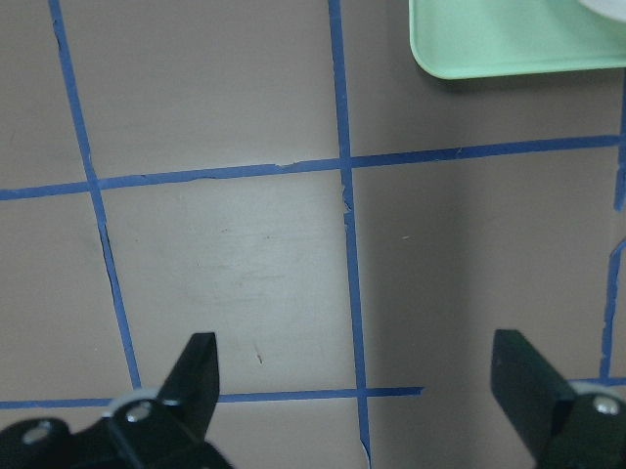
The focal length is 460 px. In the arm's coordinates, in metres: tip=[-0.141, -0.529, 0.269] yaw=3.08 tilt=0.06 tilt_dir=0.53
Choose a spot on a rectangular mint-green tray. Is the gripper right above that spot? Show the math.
Rectangular mint-green tray: at (462, 38)
Spot straight below the gripper: (354, 205)
Error right in the picture: about 0.088 m
Error up in the picture: about 0.140 m
Picture right, in the arm's axes = (cos(yaw), sin(yaw)) = (cos(3.08), sin(3.08)) = (-0.998, 0.062)
Picture up, in the arm's axes = (-sin(yaw), cos(yaw)) = (-0.062, -0.998)
Move = error right * picture right + error up * picture up = 0.088 * (-0.998, 0.062) + 0.140 * (-0.062, -0.998) = (-0.097, -0.134) m
Target = tip + move = (-0.141, -0.529) + (-0.097, -0.134) = (-0.238, -0.663) m
Length of the move = sqrt((-0.097)^2 + (-0.134)^2) = 0.165 m
Lined up (within 0.02 m)? 0.165 >= 0.02, so no
